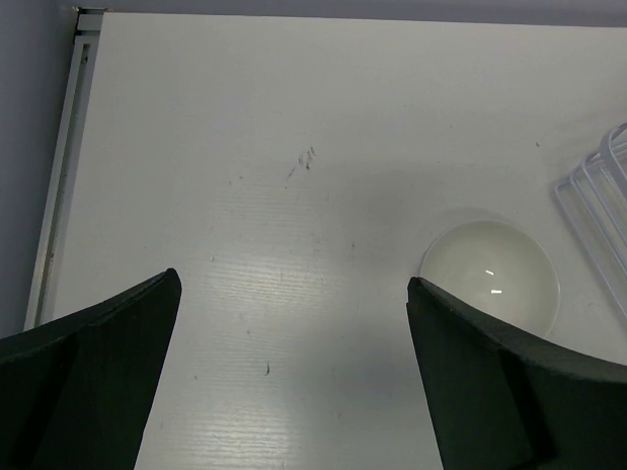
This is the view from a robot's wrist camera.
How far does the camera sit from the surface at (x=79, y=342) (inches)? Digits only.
3.3

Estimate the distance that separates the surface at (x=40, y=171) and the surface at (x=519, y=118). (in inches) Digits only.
21.1

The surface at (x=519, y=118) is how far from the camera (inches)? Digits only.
17.0

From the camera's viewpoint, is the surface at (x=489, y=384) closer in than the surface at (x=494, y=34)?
yes

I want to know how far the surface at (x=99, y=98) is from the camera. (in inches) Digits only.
17.3

